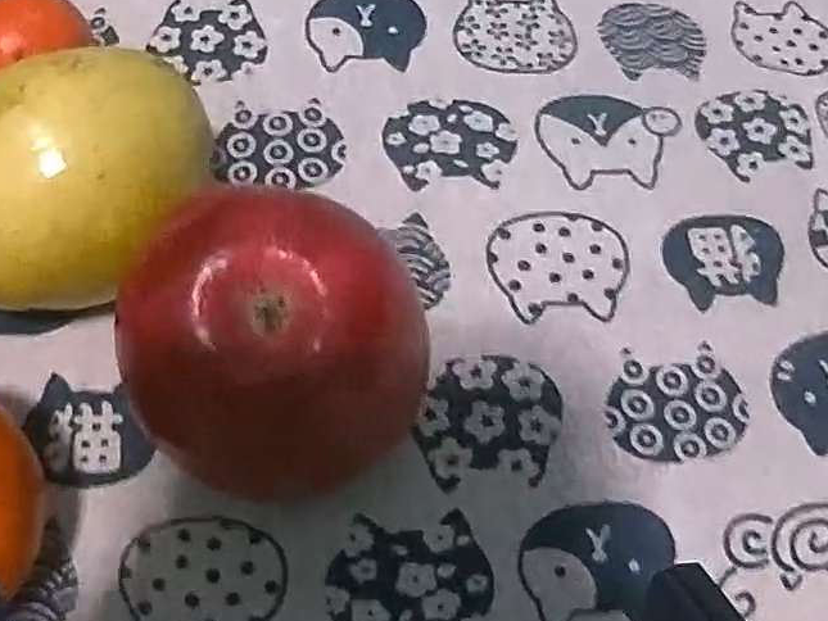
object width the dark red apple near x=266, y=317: 6.7 cm
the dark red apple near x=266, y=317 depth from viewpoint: 15.4 cm
